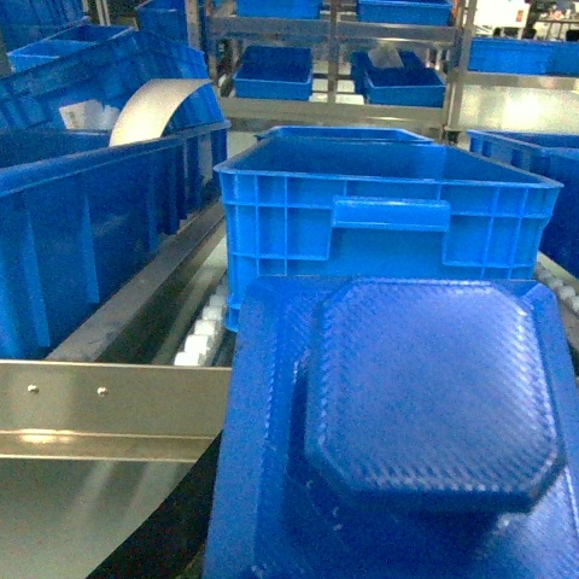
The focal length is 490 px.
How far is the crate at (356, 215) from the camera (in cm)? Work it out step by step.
True size ≈ 30.1 cm
Edges: (228, 237), (554, 182)
Size in the image = √((554 − 228)² + (237 − 182)²) = 331 px
Depth = focal length × true size / size in the image = 490 × 30.1 / 331 = 44.6 cm
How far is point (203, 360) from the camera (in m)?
0.473
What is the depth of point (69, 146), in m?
0.769
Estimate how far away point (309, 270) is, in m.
0.463
